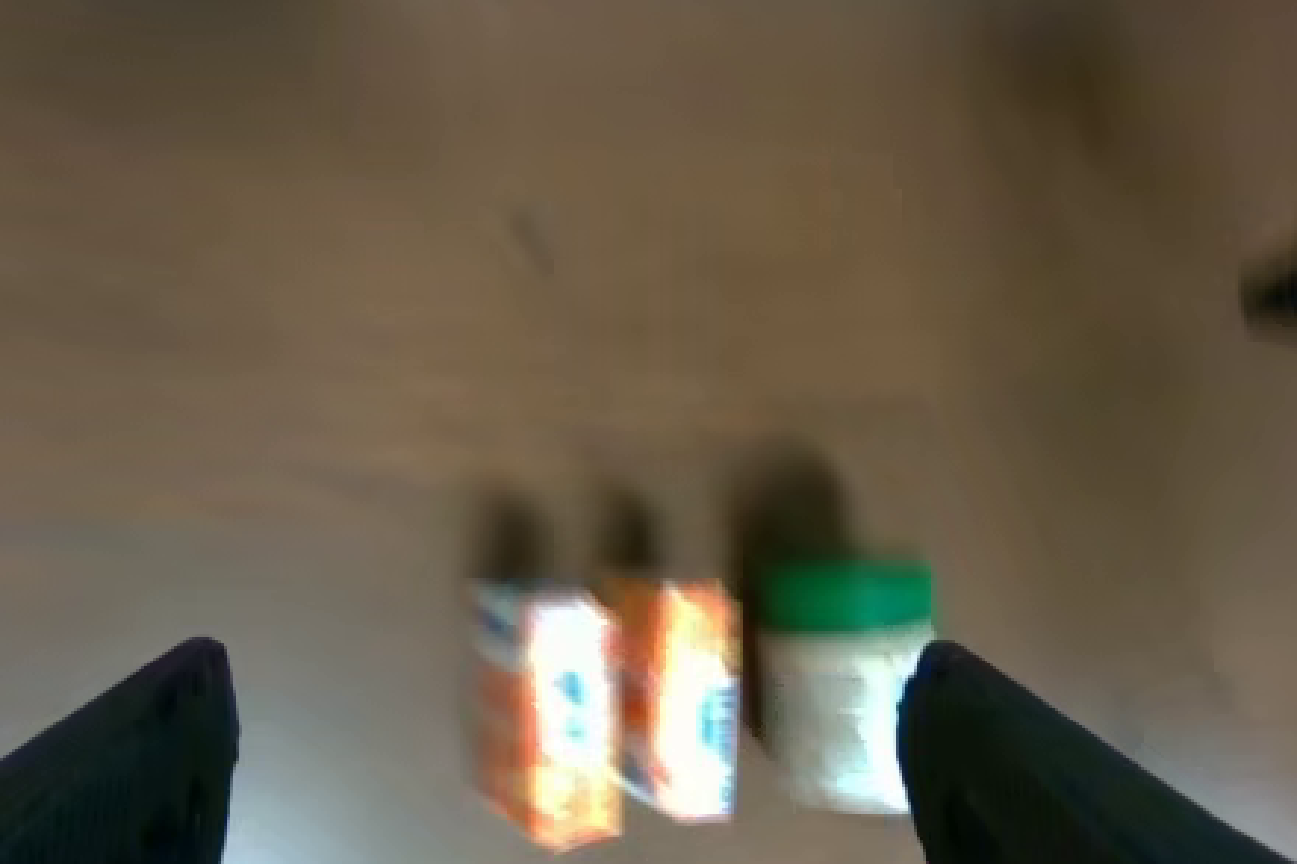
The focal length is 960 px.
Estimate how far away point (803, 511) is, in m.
0.414
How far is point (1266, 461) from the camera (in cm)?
55.4
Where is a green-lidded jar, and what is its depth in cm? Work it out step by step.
Pixel: (844, 608)
Endpoints: (845, 561), (845, 809)
Apparent size = 809 - 561 = 248 px
Real size ~ 8.8 cm
Depth = focal length * real size / apparent size = 960 * 8.8 / 248 = 34.1 cm
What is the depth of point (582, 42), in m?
0.400
